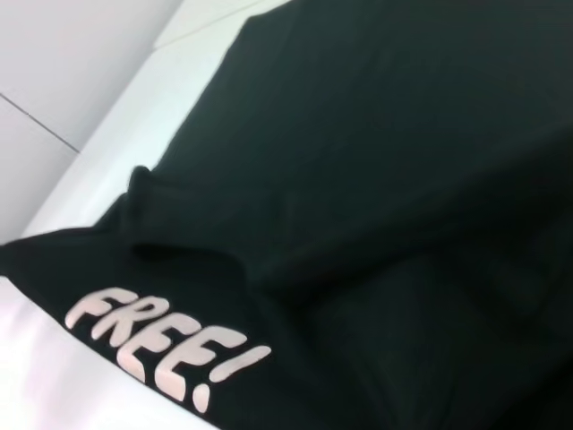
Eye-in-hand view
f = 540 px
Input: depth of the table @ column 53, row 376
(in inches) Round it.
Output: 19 inches
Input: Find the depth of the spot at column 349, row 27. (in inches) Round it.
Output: 20 inches
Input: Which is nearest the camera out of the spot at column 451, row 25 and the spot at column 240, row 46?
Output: The spot at column 451, row 25
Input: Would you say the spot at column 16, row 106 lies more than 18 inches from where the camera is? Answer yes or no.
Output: Yes
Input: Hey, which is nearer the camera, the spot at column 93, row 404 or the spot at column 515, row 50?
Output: The spot at column 515, row 50
